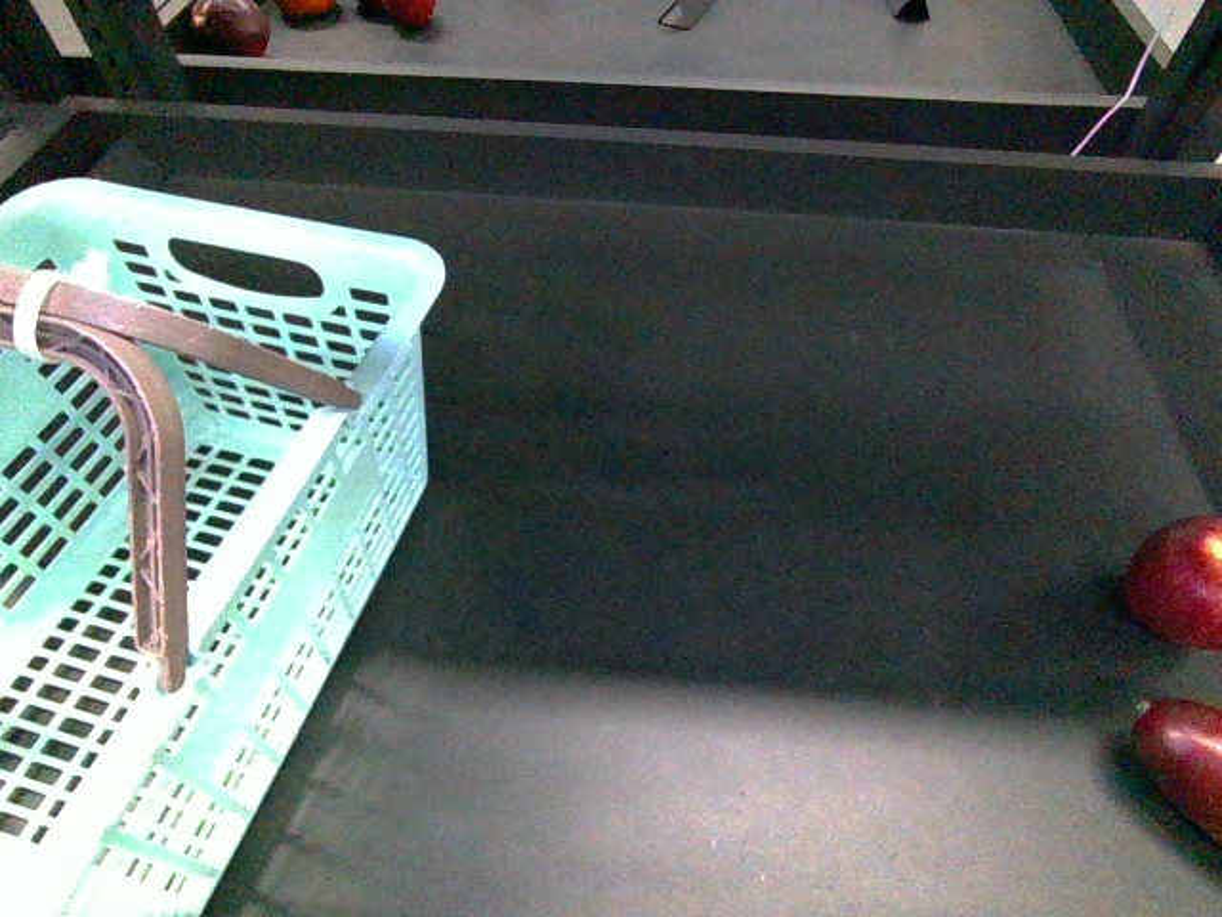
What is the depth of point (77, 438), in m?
0.516
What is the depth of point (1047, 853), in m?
0.430
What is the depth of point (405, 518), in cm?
52.7
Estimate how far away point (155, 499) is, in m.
0.248
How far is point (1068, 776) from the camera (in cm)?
45.9
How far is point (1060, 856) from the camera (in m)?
0.430
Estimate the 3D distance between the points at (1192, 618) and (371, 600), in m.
0.524
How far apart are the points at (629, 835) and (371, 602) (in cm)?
21.5
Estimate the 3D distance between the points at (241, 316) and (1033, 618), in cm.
58.2
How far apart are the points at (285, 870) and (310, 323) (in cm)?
32.9
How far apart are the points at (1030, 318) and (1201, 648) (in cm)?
37.4
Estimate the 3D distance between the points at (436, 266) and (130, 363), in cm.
21.1
